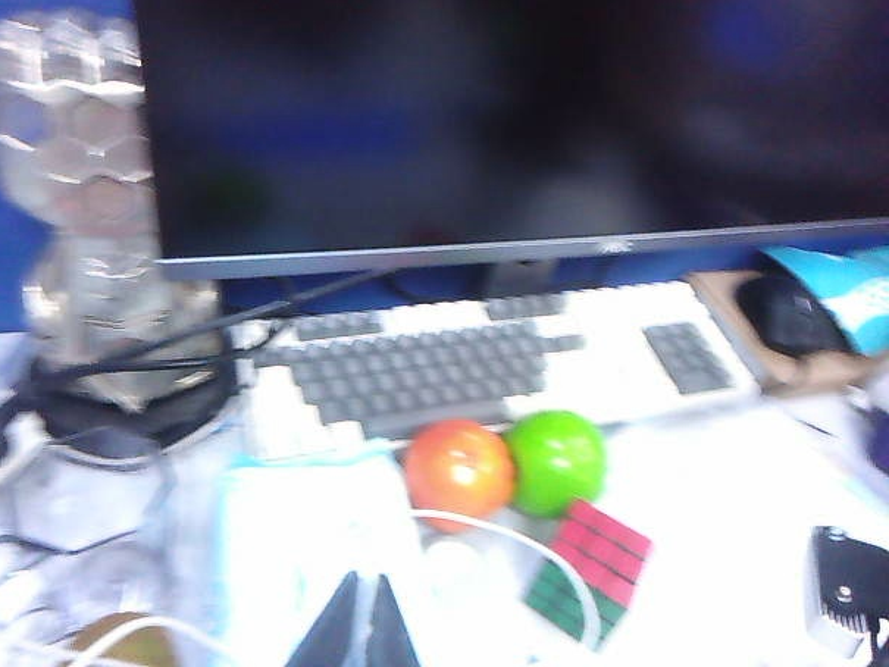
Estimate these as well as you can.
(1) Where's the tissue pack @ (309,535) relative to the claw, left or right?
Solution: left
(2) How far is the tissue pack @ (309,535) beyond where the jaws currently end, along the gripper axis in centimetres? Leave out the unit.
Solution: 22.7
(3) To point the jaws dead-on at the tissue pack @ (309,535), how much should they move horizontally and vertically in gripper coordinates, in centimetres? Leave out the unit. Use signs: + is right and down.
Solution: (-6.8, 23.6)
